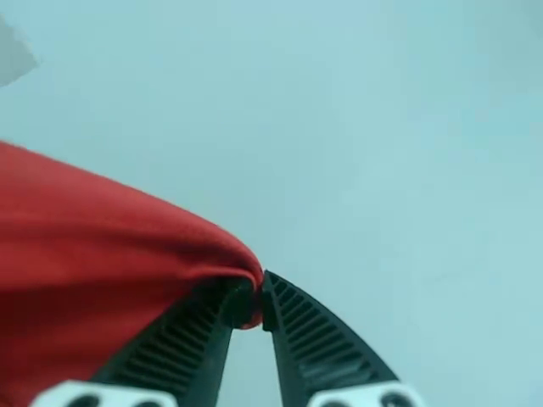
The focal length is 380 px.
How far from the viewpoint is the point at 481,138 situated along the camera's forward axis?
1.538 feet

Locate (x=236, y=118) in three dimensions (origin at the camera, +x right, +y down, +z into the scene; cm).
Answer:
(-4.8, -9.4, 41.7)

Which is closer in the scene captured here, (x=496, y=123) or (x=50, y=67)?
(x=50, y=67)

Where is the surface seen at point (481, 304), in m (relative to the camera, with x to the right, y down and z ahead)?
(0.247, 0.124, 0.471)

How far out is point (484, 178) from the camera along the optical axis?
18.50 inches

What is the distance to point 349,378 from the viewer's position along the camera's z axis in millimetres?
82

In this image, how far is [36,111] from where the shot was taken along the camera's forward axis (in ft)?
1.264

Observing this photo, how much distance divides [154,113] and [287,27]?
17.4cm

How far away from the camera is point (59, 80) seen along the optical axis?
389 millimetres

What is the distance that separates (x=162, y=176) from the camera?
0.404 m

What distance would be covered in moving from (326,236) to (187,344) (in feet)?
1.156

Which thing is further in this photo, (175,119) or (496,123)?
(496,123)

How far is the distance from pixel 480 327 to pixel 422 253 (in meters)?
0.121

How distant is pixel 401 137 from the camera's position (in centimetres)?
45.1

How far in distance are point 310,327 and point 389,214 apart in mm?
372

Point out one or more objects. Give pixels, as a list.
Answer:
- red shirt [93,271]

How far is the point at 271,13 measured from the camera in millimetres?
425
